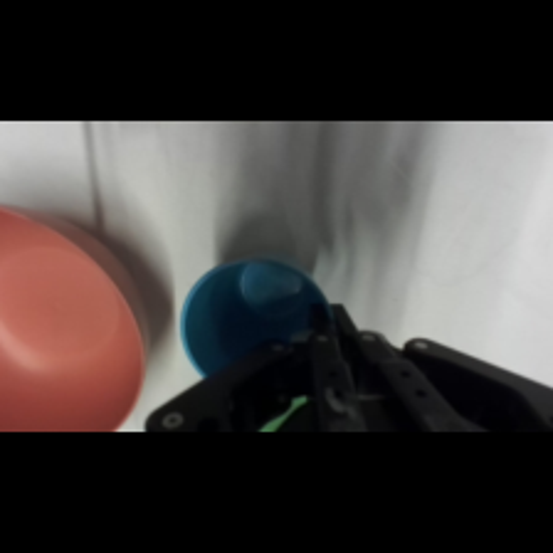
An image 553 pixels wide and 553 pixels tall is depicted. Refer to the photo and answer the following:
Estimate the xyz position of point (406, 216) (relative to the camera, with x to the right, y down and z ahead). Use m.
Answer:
(0.096, -0.048, 0.223)

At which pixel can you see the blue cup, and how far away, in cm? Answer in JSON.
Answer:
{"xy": [250, 319], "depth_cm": 21.1}

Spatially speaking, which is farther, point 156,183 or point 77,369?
point 77,369

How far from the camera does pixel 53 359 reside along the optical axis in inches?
9.31

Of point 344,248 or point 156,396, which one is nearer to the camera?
point 344,248

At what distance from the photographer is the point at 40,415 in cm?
22.1

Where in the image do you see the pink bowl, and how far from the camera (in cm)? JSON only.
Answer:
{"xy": [55, 327], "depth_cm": 23.0}

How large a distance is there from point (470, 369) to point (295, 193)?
6.14 inches

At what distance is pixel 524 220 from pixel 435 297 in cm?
8.7

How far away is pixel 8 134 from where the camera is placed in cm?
19.2

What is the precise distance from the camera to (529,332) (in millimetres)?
263

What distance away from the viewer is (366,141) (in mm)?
206

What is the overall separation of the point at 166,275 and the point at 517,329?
30.0 cm

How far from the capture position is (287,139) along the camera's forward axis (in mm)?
202

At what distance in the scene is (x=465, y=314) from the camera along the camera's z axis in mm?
253

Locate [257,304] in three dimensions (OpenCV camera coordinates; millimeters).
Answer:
(-14, 18, 218)

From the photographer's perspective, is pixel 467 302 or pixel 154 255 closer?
pixel 154 255

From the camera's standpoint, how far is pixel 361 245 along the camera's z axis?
229 millimetres

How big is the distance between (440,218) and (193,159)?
0.607 ft
